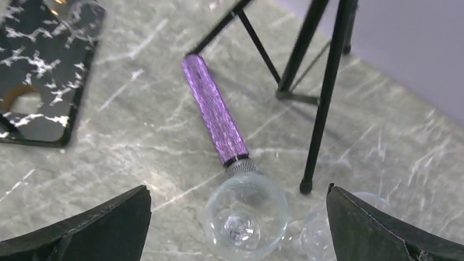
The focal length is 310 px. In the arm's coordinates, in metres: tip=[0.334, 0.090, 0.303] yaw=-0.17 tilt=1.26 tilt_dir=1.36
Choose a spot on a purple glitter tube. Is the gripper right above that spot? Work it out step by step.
Purple glitter tube: pixel (225, 135)
Going straight down, the gripper lands at: (220, 245)
Gap right in the picture ≈ 0.000 m
Gap up in the picture ≈ 0.149 m
Picture right, in the arm's axes = (cos(yaw), sin(yaw)) = (cos(-0.17), sin(-0.17)) = (0.986, -0.169)
Picture up, in the arm's axes = (-sin(yaw), cos(yaw)) = (0.169, 0.986)
Move = gap right · picture right + gap up · picture up = 0.000 · (0.986, -0.169) + 0.149 · (0.169, 0.986) = (0.025, 0.147) m
Goal = tip + move = (0.334, 0.090) + (0.025, 0.147) = (0.359, 0.237) m
Distance to move = √(0.025² + 0.147²) = 0.149 m
Lined up (within 0.02 m)? 0.149 ≥ 0.02, so no
